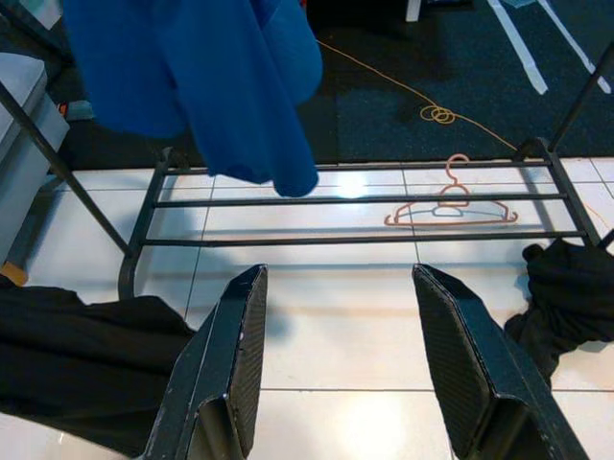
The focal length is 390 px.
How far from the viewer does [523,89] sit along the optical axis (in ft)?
4.303

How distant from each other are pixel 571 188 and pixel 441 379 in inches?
39.77

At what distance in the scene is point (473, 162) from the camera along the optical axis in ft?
3.521

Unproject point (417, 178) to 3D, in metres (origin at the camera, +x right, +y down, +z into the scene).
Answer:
(0.308, -0.128, 1.110)

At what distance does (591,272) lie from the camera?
2.625ft

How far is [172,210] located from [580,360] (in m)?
1.056

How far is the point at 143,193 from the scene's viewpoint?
1103 millimetres

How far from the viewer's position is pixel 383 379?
811 millimetres

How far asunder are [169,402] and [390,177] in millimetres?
1091

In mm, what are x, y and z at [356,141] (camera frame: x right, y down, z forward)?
(141, -254, 1194)

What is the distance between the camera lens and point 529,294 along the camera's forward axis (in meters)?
0.906

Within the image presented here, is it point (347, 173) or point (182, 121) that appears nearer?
point (182, 121)

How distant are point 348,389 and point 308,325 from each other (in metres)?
0.161

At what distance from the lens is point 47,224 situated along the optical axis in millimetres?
1030

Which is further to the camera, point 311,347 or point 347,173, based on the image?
point 347,173

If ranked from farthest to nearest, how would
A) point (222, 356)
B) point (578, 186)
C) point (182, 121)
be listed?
point (578, 186), point (182, 121), point (222, 356)

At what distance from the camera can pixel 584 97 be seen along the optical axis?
0.853 metres

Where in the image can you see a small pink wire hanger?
[446,205]
